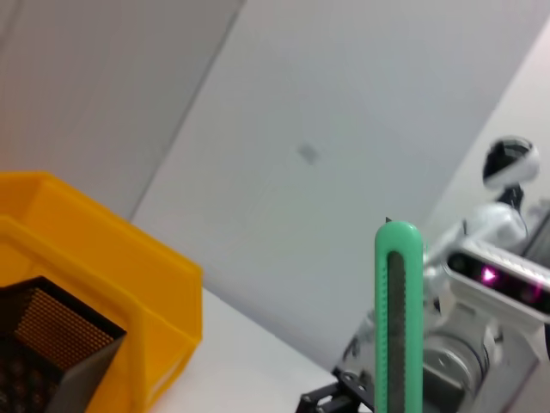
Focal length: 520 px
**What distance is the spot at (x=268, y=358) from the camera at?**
718mm

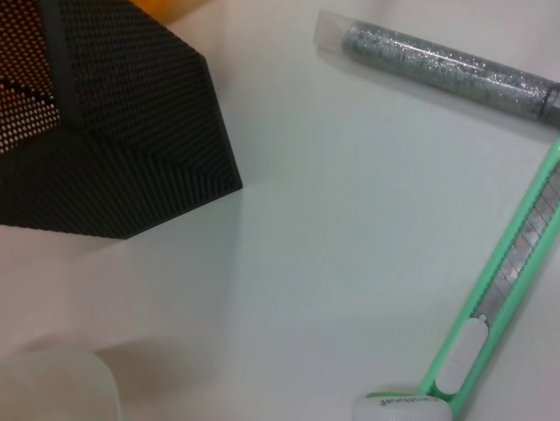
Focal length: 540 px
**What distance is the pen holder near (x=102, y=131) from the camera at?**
164mm

